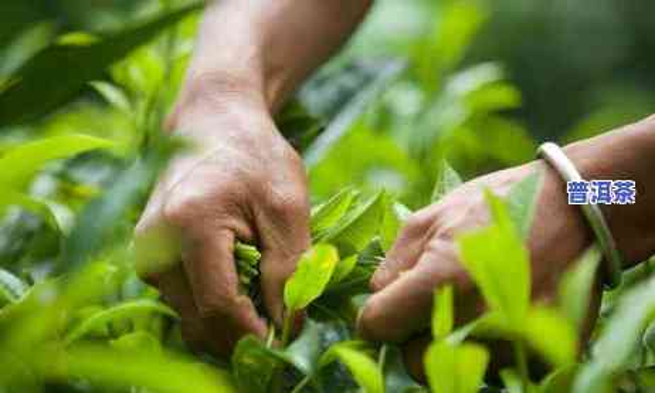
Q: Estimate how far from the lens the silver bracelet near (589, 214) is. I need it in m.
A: 0.751 meters
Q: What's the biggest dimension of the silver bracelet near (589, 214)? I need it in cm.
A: 6.3 centimeters
